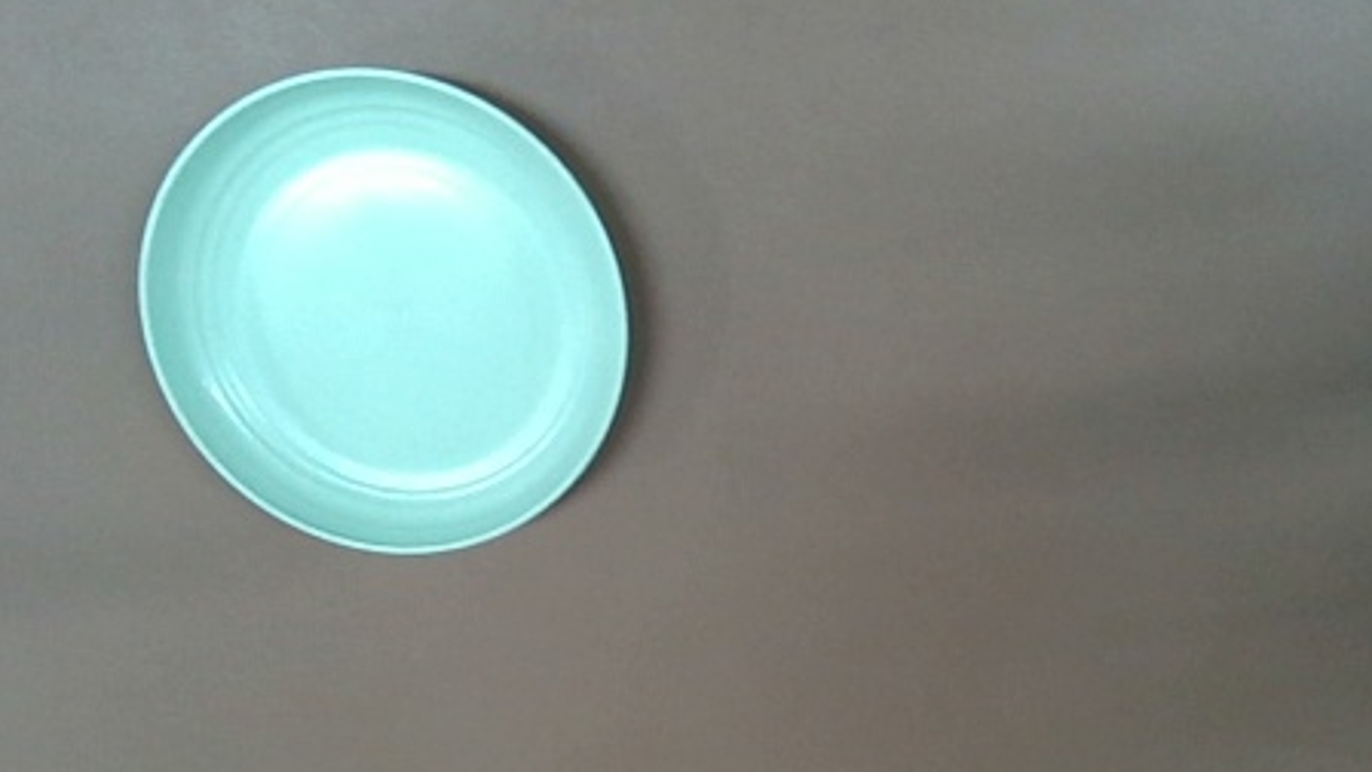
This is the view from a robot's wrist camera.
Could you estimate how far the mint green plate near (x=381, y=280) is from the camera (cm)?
around 49.9 cm
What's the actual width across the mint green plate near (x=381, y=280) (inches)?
around 7.8 in
